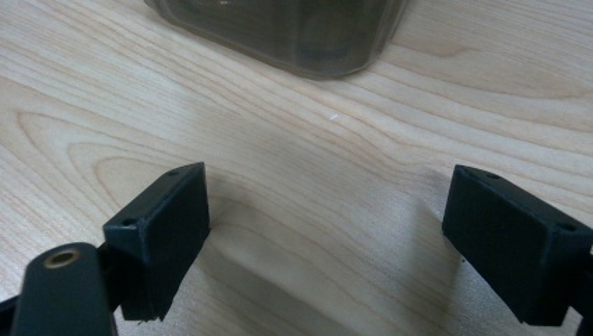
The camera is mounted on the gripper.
### How far does pixel (452, 65) lie from the point of view of this shot in centimetres?
~13.5 cm

### distance from camera to pixel (101, 144) in centimetres?
~11.7 cm

### Which would the camera see as farther away: pixel (45, 20) or pixel (276, 172)?
pixel (45, 20)

### How far do you reckon pixel (541, 132) is from pixel (452, 65) in centimetres?
~4.5 cm

### distance camera pixel (197, 21)
Use centimetres.
~13.9 cm

### Compute the depth of pixel (541, 132) in camera coordinates. Use centimetres.
~11.8 cm

